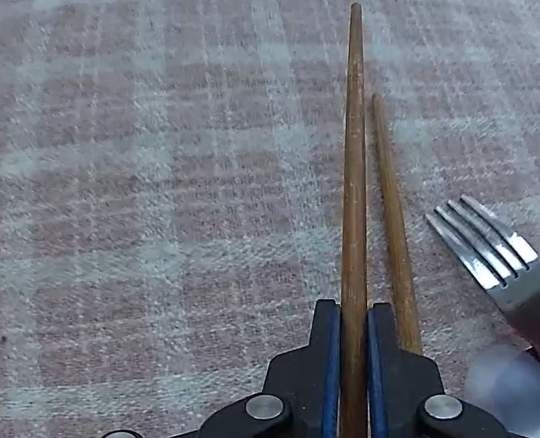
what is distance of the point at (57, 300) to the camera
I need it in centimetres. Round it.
13 centimetres or so.

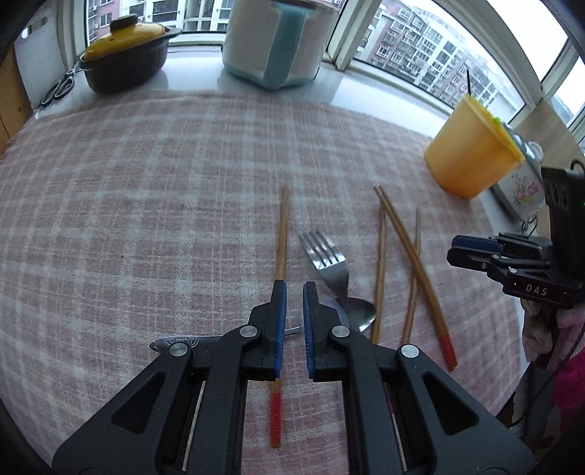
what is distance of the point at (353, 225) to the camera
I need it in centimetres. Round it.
21 centimetres or so.

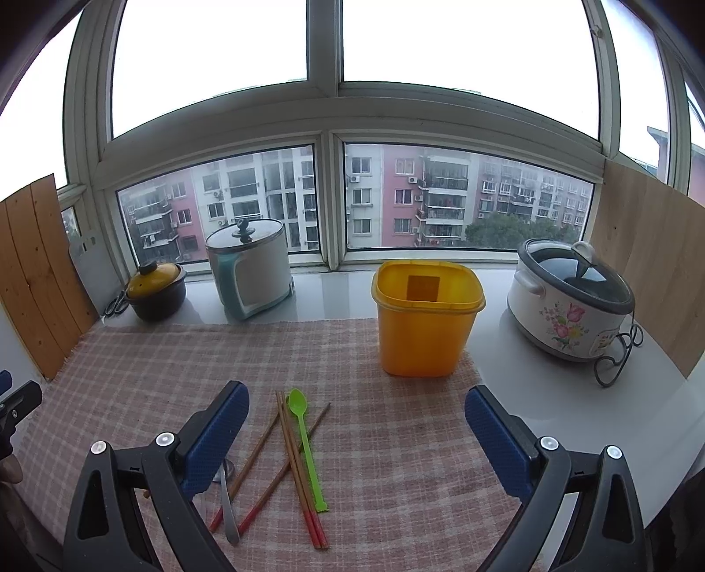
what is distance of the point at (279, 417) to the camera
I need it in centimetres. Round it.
33 centimetres or so.

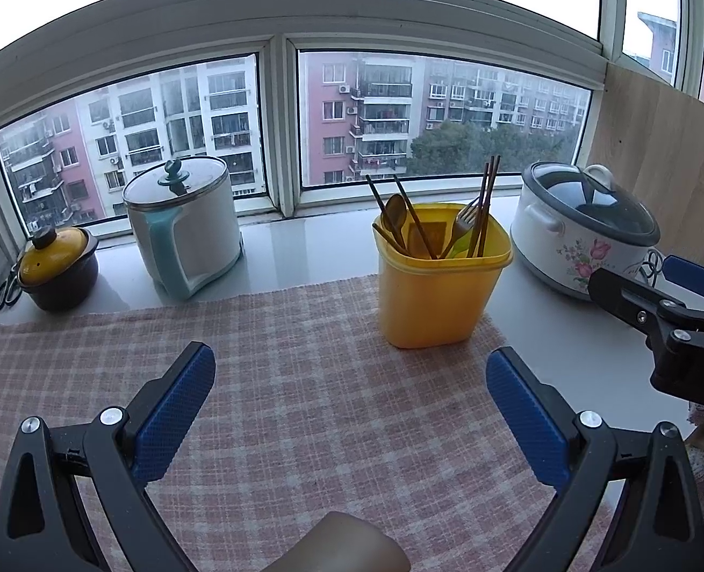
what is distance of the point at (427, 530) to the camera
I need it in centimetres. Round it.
23 centimetres or so.

